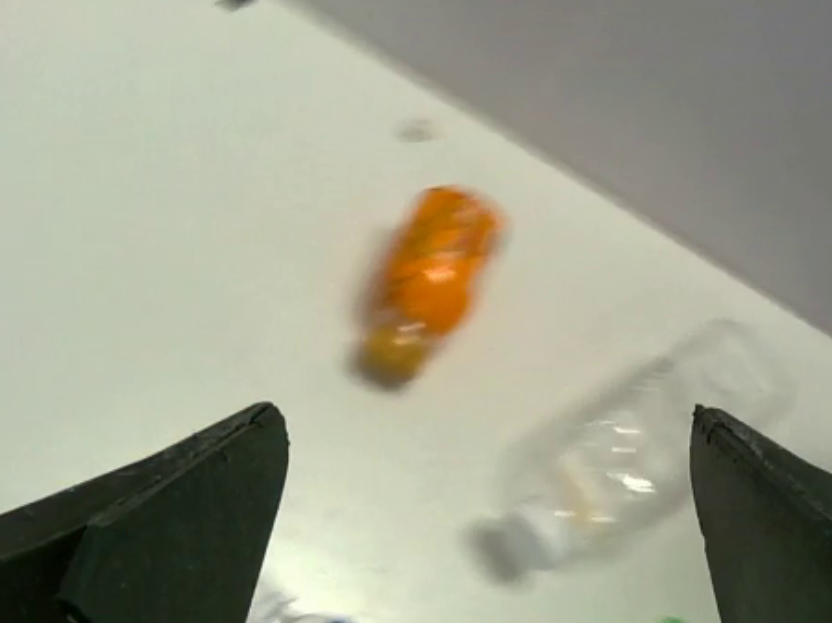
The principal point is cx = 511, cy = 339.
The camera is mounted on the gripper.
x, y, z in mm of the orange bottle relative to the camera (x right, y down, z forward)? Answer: (-40, -58, 442)
